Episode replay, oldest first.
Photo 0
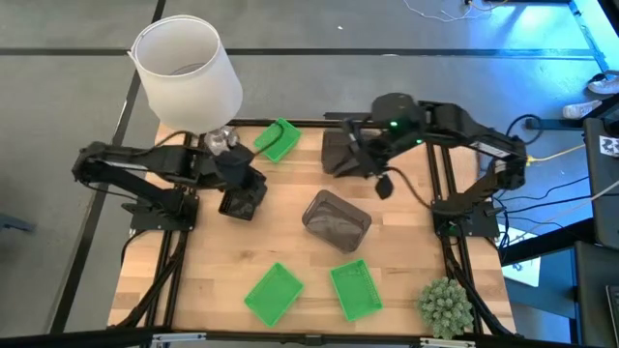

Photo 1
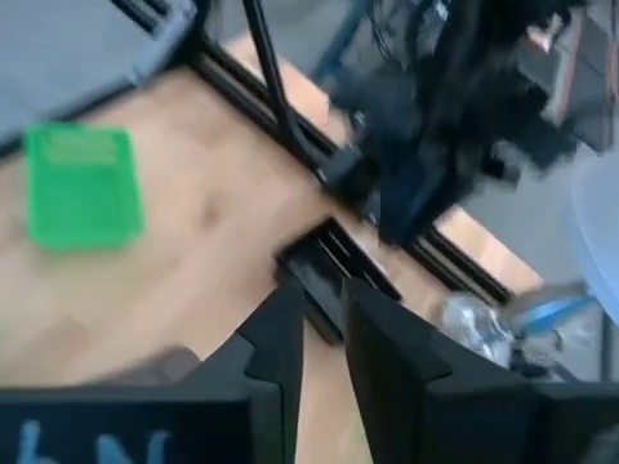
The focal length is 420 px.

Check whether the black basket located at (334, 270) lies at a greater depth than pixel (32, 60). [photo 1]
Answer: no
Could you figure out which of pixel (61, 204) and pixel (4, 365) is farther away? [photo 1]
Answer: pixel (61, 204)
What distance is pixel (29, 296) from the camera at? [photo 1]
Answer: 42.9cm
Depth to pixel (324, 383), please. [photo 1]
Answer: 53.4cm
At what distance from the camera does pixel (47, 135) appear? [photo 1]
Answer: 47.4cm
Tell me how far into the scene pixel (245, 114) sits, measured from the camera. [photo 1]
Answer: 70.8cm
